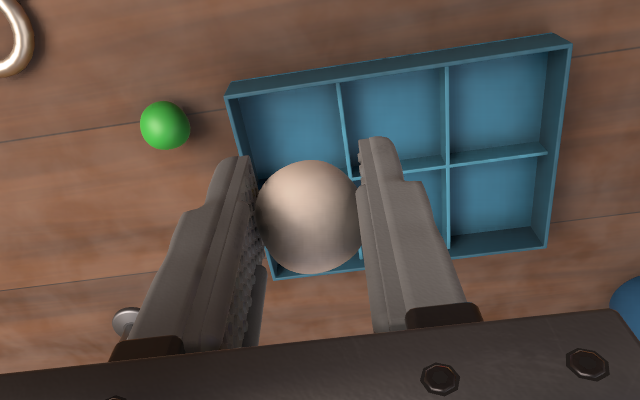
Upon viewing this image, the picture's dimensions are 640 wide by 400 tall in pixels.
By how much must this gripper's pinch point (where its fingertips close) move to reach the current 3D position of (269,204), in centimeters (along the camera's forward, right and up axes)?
(-2.5, -1.1, -0.6)

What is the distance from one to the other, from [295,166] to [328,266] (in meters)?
0.029

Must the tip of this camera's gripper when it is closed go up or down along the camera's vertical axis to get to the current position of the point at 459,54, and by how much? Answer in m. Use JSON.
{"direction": "up", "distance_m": 0.088}

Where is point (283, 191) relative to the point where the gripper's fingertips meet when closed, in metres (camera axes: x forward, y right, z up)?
(-0.027, -0.007, -0.003)

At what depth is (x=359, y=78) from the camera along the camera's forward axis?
30.0cm

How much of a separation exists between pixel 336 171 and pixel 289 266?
30mm

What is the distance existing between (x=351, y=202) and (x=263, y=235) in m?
0.027

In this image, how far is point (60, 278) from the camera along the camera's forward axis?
16.87 inches

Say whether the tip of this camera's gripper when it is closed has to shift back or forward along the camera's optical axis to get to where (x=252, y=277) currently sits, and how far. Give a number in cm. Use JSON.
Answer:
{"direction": "back", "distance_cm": 2.5}

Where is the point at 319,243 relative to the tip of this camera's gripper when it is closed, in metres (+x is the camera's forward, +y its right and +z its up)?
(-0.030, 0.003, -0.016)

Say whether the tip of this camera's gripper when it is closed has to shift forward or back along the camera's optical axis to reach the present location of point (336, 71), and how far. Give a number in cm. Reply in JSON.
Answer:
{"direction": "forward", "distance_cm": 15.9}

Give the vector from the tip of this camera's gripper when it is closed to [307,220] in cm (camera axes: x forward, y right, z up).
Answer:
(-3.1, 0.0, -1.0)

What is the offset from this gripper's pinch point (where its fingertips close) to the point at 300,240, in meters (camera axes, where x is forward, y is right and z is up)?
(-0.030, -0.002, -0.015)

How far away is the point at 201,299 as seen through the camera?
9.4 centimetres

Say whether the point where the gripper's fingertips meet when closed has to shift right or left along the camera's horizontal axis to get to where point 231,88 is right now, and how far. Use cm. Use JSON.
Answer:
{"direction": "left", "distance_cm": 5.6}

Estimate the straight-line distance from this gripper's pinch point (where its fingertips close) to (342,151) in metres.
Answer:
0.208

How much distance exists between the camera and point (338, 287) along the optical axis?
436 millimetres

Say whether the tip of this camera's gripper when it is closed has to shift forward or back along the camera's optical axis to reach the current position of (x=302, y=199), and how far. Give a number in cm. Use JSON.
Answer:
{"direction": "back", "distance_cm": 3.0}

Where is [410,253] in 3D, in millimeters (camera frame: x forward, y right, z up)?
(94, 18, -11)

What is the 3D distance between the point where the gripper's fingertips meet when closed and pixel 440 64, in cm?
18.0
